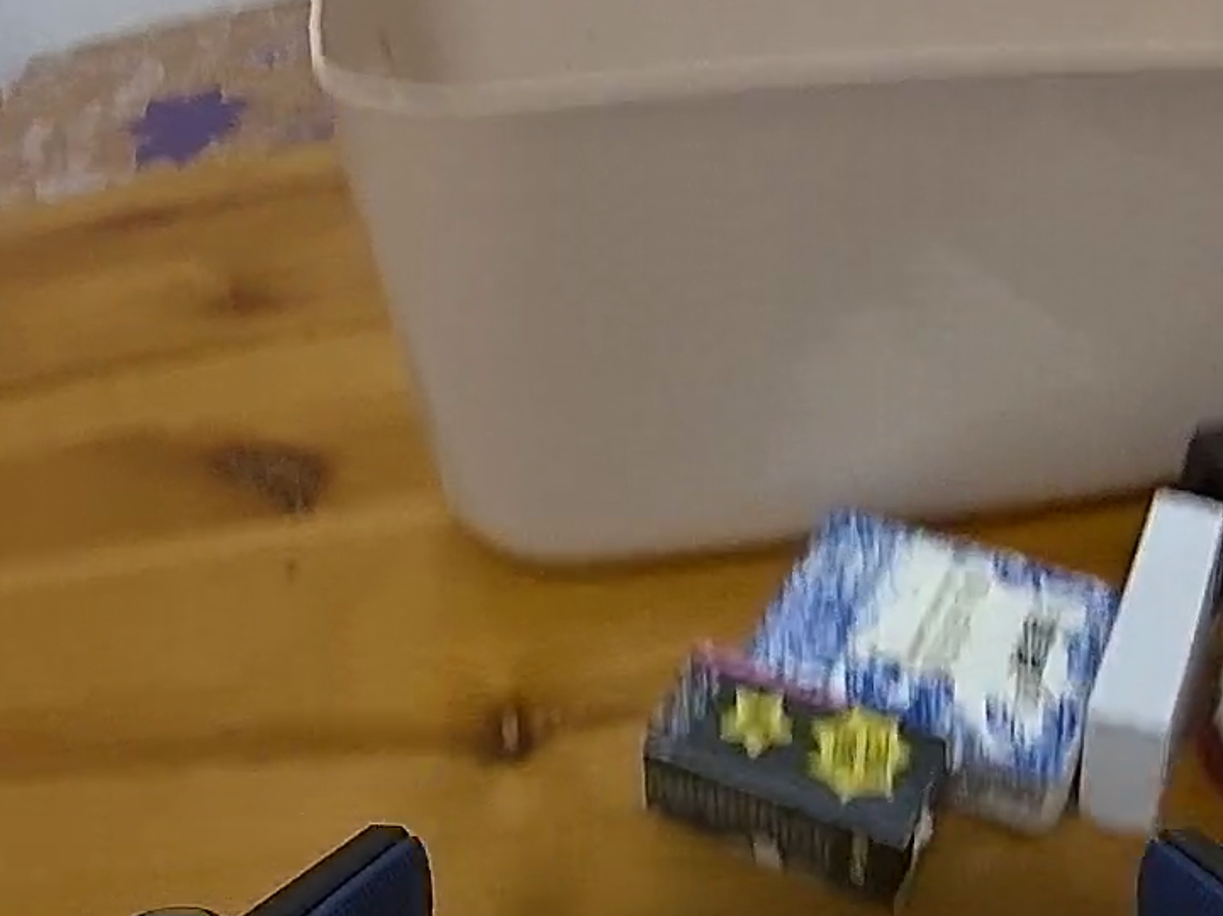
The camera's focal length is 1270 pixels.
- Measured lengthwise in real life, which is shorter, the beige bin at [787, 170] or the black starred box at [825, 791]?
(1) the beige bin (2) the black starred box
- 2
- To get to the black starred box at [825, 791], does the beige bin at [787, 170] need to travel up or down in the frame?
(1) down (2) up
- 1
